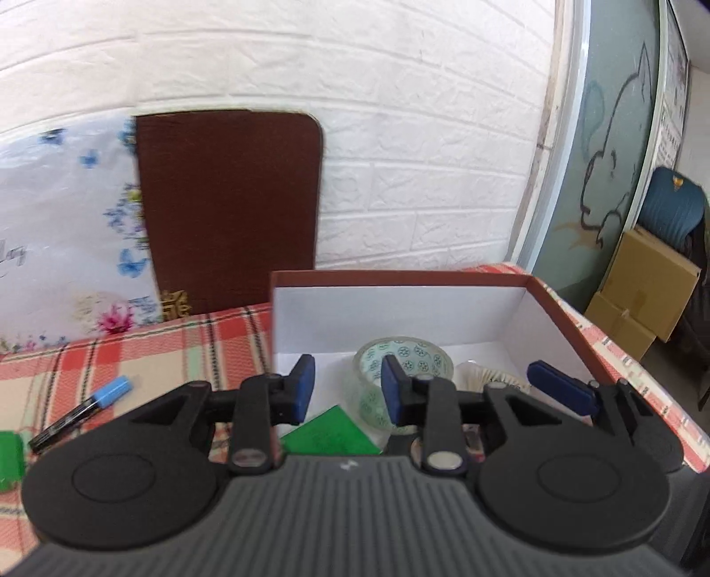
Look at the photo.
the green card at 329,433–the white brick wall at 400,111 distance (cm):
39.2
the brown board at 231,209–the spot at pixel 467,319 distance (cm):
29.0
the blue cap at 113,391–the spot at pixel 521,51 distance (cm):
76.4
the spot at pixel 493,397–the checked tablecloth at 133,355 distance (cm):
35.1
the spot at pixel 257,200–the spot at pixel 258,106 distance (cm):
10.8
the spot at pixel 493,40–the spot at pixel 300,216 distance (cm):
43.1
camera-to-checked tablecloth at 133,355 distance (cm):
30.2
